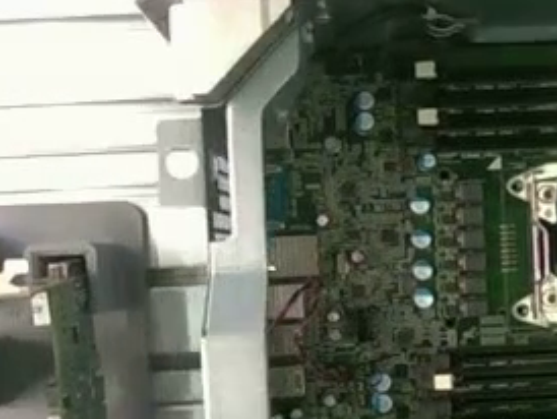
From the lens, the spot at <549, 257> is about 0.347 meters away.
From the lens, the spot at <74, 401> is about 0.307 meters away.
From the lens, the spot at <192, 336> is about 0.379 meters away.
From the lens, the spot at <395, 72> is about 0.357 meters away.
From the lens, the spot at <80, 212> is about 0.384 meters away.
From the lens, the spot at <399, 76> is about 0.357 meters away.
